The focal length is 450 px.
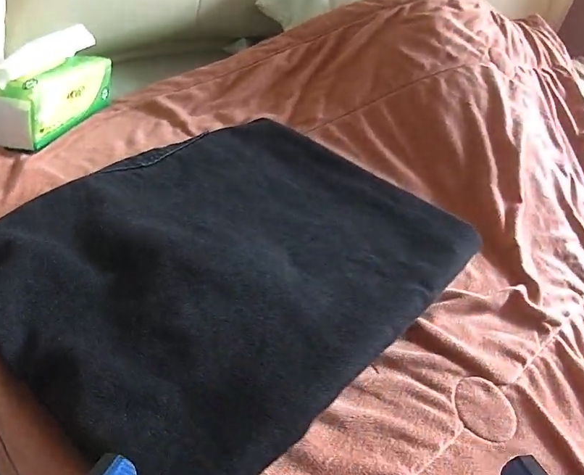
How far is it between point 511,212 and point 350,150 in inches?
7.50

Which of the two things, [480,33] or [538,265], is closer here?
[538,265]

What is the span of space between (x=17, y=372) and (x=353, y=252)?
0.680 feet

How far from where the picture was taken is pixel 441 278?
27.7cm

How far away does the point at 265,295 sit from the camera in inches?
9.09

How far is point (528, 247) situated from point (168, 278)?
1.336 feet

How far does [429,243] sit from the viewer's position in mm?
299

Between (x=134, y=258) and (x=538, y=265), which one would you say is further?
(x=538, y=265)

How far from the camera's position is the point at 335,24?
0.52 m

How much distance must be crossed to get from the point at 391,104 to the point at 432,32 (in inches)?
5.09

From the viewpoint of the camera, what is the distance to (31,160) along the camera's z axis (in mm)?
353

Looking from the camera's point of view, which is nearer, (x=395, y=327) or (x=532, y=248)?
(x=395, y=327)

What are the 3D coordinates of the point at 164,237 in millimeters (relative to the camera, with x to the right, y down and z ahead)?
(-73, -2, 251)

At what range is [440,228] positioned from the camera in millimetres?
313

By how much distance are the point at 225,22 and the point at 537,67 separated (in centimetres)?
51.2

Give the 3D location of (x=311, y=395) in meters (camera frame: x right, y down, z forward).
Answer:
(0.009, 0.070, 0.190)

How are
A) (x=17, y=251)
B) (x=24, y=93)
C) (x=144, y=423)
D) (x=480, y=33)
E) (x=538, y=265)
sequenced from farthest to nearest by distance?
1. (x=480, y=33)
2. (x=538, y=265)
3. (x=24, y=93)
4. (x=17, y=251)
5. (x=144, y=423)

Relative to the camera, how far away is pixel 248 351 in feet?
0.66

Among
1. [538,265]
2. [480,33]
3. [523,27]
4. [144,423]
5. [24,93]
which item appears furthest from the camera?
[523,27]

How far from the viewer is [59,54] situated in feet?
1.23

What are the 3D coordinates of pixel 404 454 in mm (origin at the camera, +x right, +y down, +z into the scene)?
(70, 132, 245)

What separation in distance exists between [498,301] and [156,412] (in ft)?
1.03

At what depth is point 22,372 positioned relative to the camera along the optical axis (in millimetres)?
185
